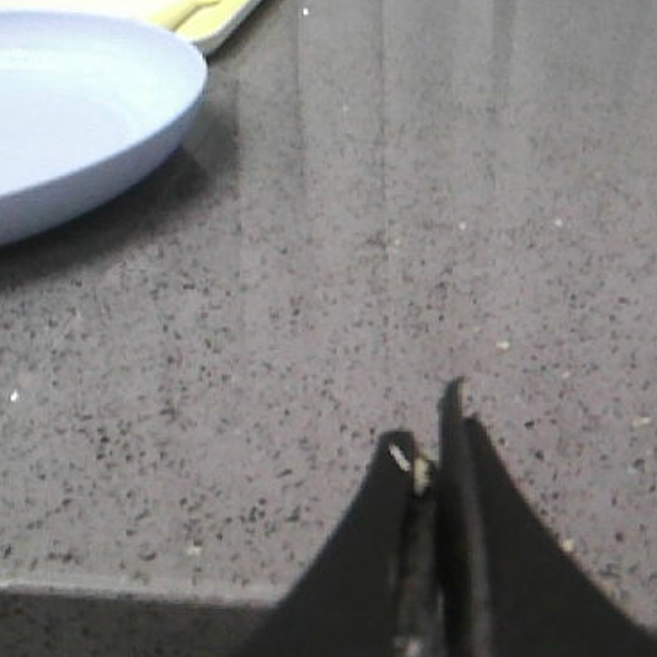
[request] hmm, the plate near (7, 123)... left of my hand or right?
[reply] Left.
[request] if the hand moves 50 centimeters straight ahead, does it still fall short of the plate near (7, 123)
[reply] No.
